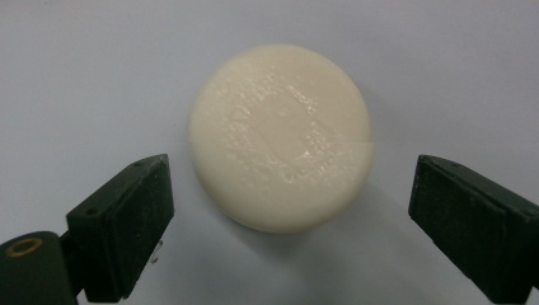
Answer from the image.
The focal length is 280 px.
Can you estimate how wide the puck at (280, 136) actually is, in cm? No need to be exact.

6 centimetres.

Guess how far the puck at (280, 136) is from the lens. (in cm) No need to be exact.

9 centimetres.

